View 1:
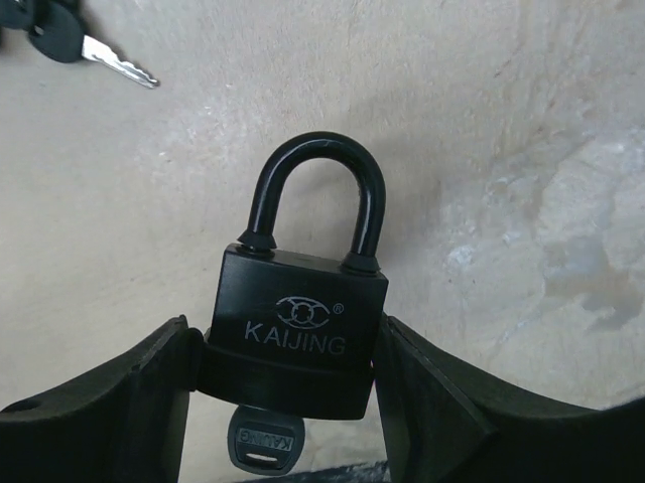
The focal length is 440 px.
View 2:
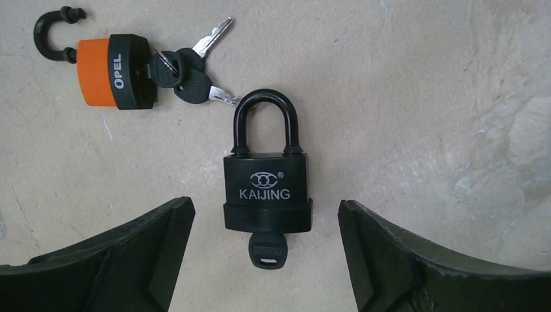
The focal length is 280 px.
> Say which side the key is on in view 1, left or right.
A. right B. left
B
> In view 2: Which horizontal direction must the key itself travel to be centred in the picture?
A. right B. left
A
